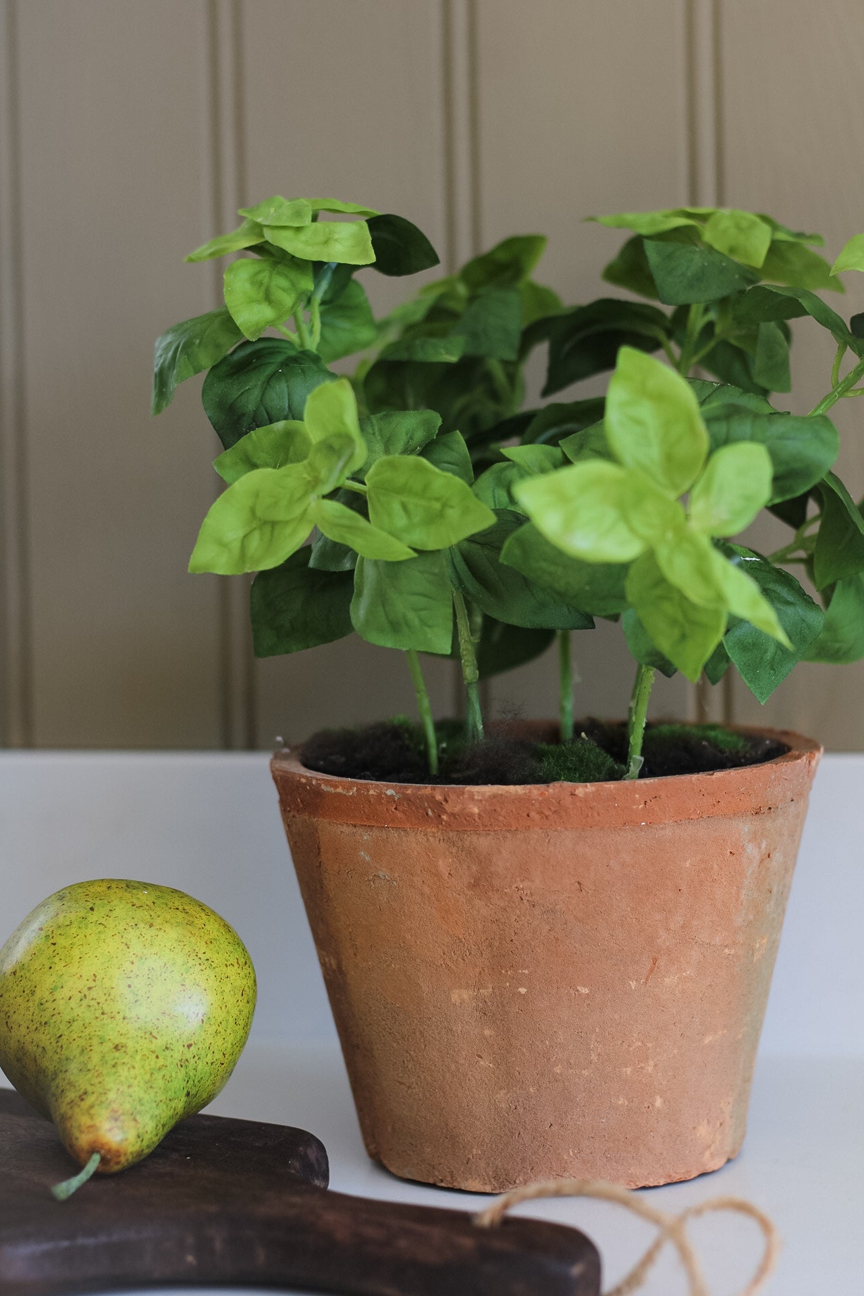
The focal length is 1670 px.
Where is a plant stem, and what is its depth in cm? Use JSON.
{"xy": [469, 670], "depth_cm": 56.7}
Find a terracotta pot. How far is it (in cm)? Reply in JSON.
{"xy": [548, 964], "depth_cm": 52.4}
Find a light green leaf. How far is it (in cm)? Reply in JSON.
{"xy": [655, 421], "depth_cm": 44.4}
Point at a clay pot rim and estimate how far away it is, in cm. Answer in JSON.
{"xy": [551, 794], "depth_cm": 51.4}
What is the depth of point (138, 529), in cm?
76.9
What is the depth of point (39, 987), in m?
0.516
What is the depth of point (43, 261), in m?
0.775
